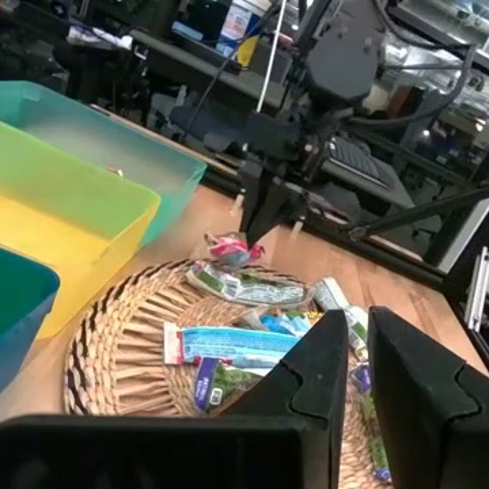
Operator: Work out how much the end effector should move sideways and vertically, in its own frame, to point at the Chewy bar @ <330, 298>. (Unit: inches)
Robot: 0.7 in to the right, then 6.5 in down
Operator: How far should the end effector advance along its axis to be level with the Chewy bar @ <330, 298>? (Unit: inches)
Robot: about 13.8 in
